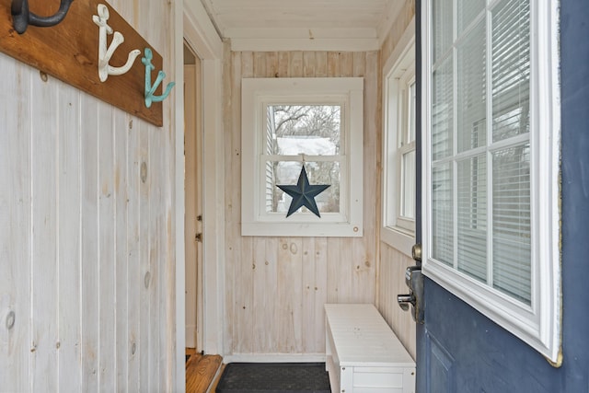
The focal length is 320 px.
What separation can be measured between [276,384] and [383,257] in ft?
3.46

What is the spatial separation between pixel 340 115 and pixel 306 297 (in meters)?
1.33

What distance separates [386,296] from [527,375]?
5.38ft

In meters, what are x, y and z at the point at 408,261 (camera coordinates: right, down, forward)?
(0.59, 0.34, 1.69)

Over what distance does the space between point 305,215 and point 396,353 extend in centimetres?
105

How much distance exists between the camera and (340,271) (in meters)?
2.33

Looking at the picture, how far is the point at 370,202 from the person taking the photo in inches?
91.2

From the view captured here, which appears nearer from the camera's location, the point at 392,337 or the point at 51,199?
the point at 51,199

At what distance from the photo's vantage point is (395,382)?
1.51 metres

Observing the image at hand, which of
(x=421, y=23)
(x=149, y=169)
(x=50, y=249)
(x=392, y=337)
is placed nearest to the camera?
(x=50, y=249)

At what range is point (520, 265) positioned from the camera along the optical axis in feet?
1.76

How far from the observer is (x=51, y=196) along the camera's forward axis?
66 centimetres

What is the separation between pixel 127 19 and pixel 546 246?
1.15 m

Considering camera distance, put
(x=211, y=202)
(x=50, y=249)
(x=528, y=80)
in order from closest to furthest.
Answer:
(x=528, y=80)
(x=50, y=249)
(x=211, y=202)

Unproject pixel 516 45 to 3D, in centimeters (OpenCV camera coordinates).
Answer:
(37, -25, 54)

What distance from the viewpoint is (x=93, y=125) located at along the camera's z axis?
0.79m

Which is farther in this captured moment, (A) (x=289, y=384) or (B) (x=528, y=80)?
(A) (x=289, y=384)

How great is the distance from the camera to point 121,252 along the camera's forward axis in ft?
3.01

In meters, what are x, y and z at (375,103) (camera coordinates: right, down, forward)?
(0.58, -0.66, 2.30)

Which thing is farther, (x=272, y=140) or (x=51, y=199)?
(x=272, y=140)

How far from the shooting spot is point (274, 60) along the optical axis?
230 centimetres

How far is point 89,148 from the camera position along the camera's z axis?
78 cm

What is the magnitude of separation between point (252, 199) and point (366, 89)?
1118 millimetres
